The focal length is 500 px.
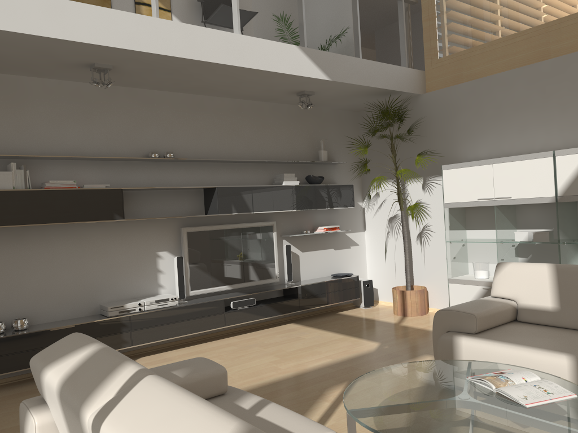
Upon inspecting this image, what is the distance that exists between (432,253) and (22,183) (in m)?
4.53

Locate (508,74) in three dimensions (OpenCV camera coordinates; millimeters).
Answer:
(2326, -1502, 5297)

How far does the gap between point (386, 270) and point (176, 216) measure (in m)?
3.11

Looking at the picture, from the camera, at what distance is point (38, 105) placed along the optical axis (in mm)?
4568

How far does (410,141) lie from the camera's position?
6368mm

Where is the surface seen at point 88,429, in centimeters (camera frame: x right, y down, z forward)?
(-60, 64, 149)

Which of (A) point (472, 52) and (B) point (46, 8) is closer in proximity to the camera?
(B) point (46, 8)

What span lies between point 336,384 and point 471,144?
329 centimetres

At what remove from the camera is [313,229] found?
21.3 feet

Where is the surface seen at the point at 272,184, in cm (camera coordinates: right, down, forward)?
(-20, -39, 613)

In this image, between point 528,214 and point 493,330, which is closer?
point 493,330

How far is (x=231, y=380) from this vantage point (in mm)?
4050

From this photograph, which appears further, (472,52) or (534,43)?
(472,52)

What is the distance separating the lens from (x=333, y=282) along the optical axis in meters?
6.28

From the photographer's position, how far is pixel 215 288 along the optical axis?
5.50 m

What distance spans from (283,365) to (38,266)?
7.79ft

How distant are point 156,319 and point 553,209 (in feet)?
13.4

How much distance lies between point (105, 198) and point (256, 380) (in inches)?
84.5

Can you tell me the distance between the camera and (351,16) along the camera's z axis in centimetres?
714

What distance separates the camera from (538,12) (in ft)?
16.8

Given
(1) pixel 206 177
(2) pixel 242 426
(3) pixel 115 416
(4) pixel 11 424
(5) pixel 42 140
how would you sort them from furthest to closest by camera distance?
(1) pixel 206 177 → (5) pixel 42 140 → (4) pixel 11 424 → (3) pixel 115 416 → (2) pixel 242 426

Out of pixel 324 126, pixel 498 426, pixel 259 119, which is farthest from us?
pixel 324 126

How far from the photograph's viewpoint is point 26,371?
4.44m
